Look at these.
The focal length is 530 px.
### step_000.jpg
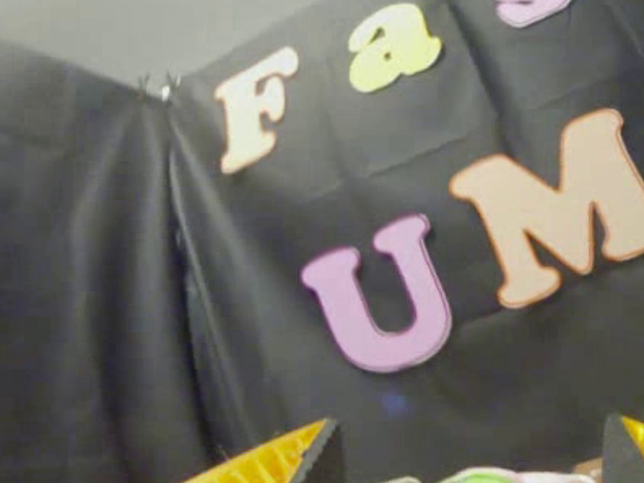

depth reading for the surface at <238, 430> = 1171 millimetres
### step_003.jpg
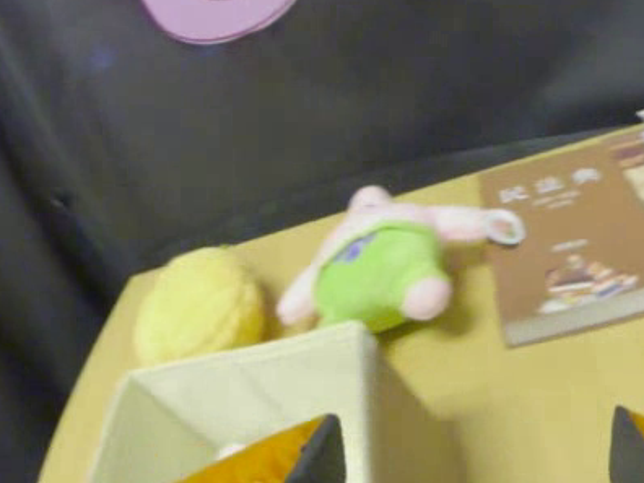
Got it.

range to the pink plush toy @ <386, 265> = 474 millimetres
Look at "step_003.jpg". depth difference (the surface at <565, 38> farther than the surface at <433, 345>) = 198 millimetres
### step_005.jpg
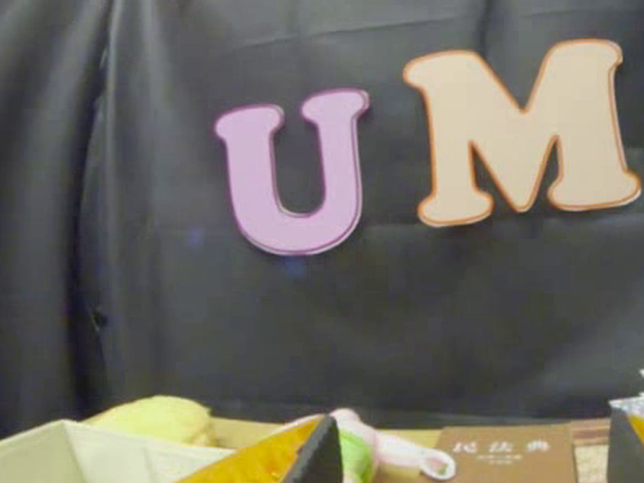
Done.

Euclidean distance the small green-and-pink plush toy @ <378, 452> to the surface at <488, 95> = 674 millimetres
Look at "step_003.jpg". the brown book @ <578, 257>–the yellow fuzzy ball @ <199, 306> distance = 399 millimetres
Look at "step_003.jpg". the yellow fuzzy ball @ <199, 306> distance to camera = 577 millimetres
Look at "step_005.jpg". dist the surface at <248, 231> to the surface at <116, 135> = 419 millimetres
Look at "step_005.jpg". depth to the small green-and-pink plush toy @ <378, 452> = 543 millimetres
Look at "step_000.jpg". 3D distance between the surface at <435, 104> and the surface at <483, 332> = 590 millimetres
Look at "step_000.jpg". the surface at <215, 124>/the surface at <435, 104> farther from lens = the surface at <215, 124>
